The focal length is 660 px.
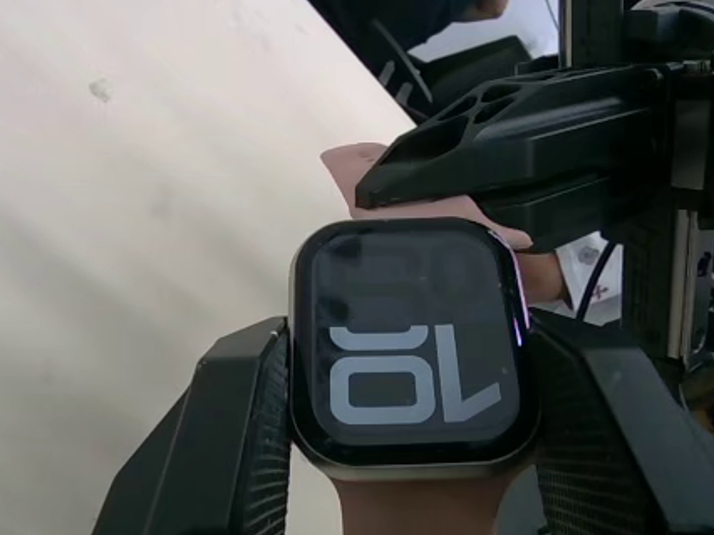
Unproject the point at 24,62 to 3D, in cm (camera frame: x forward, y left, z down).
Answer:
(24.3, 12.4, -7.6)

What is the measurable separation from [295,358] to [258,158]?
269 millimetres

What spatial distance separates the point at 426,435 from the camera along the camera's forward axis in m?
0.085

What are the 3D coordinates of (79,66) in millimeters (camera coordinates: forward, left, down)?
(269, 114, -82)

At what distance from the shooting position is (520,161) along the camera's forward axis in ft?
0.367

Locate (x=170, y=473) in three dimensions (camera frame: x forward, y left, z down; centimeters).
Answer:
(6.3, 1.8, 2.0)

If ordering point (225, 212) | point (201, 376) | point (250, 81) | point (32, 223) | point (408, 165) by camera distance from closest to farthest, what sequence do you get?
point (201, 376) → point (408, 165) → point (32, 223) → point (225, 212) → point (250, 81)

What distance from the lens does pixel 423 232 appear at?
0.102 metres

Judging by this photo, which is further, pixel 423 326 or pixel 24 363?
pixel 24 363

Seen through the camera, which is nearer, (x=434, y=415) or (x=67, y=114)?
(x=434, y=415)

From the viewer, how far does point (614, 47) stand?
0.454 feet

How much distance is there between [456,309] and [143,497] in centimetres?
5.0

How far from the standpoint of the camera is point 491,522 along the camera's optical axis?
0.300ft

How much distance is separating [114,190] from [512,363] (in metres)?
0.191

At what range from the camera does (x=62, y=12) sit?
0.928 feet

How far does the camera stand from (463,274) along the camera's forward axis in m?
0.098

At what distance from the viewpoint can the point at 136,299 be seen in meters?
0.217

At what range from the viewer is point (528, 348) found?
0.304ft

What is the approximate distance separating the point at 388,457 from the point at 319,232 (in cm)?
3.7

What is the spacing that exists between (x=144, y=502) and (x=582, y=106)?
4.01 inches

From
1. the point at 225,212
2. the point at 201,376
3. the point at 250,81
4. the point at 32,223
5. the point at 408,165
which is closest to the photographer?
the point at 201,376

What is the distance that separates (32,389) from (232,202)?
0.148 meters

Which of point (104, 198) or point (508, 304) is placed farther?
point (104, 198)
